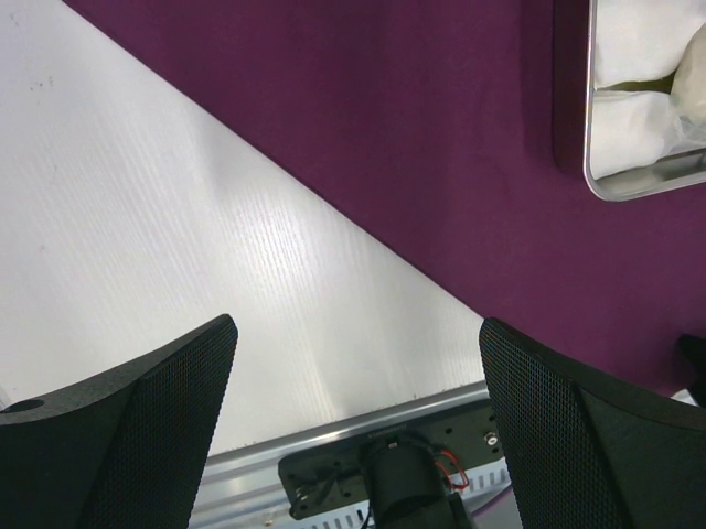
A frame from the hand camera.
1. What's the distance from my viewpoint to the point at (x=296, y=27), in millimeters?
244
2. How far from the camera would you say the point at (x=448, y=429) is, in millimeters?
382
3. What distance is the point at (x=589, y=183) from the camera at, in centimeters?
26.4
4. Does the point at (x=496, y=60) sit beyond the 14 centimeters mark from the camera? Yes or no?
Yes.
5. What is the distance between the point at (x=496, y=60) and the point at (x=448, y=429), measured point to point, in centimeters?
29.8
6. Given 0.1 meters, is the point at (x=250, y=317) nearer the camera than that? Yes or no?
No.
